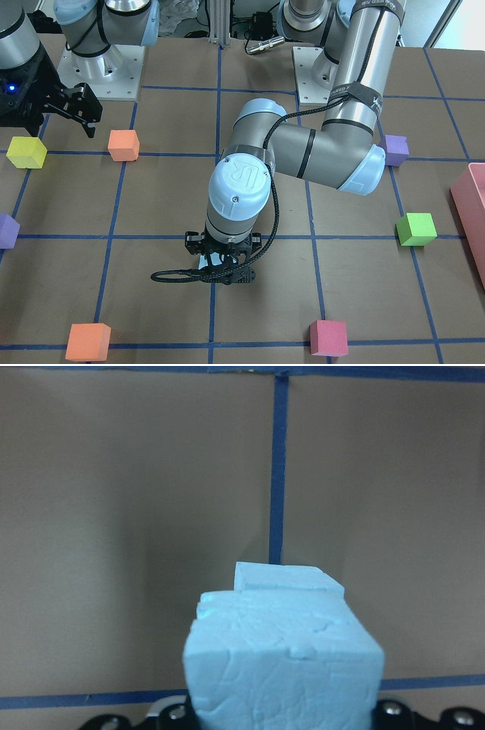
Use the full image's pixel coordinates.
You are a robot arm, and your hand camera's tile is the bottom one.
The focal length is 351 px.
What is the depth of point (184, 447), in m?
0.243
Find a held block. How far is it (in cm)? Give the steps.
Location: (284, 661)
Opposite edges: (185, 646), (379, 646)
Apparent size = 379 - 185 = 194 px
Actual size ~ 6.7 cm
Distance from the camera = focal length * actual size / apparent size = 351 * 6.7 / 194 = 12.1 cm
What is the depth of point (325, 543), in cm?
26.3
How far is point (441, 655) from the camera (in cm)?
28.7
